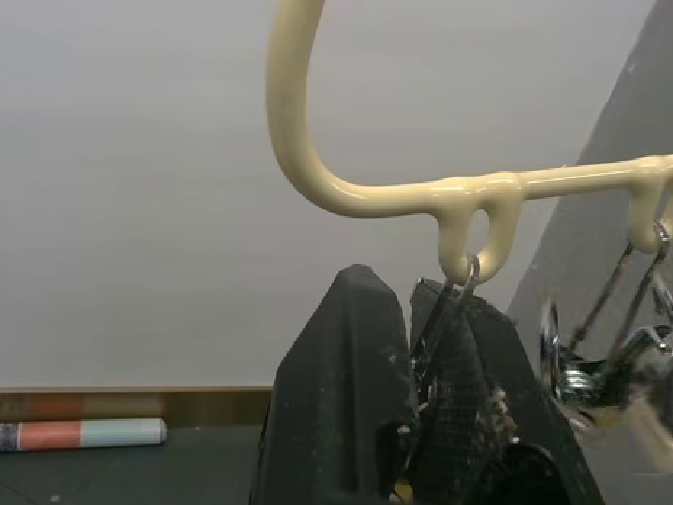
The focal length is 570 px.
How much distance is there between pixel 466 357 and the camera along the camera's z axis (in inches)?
2.98

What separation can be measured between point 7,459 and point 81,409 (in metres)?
0.16

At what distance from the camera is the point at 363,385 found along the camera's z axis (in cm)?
6.6

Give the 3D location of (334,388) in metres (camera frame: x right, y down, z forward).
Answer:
(0.000, 0.016, 0.066)

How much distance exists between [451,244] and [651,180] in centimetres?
4.8

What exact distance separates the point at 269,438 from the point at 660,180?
3.58 inches

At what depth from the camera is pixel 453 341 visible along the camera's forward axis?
0.261ft

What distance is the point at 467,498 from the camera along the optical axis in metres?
0.06

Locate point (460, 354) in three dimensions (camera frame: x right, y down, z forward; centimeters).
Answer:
(1.7, 1.4, 7.7)

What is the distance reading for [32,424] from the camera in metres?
0.94

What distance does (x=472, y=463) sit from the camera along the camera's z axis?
66 mm

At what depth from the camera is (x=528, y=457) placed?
0.208 feet

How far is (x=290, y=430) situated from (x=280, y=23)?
0.166ft

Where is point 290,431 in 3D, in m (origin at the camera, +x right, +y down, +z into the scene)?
(-0.005, 0.020, 0.064)

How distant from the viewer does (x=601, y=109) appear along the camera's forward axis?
3.058 ft

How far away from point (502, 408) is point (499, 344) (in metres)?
0.01

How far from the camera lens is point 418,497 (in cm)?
7.2

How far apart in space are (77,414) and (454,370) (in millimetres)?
1018
